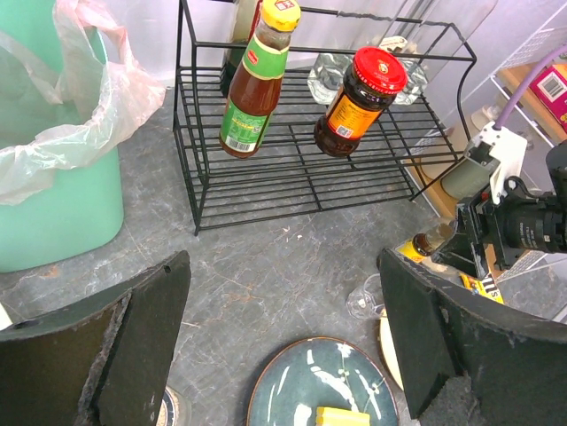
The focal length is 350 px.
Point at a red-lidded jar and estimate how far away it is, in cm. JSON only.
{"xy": [375, 77], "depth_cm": 37.3}
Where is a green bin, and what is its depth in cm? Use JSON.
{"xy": [72, 217], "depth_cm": 36.4}
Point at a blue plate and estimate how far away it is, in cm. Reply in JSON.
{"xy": [320, 372], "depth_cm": 48.3}
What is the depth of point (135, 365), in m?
0.095
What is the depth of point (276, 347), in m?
0.490
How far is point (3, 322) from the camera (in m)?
0.338
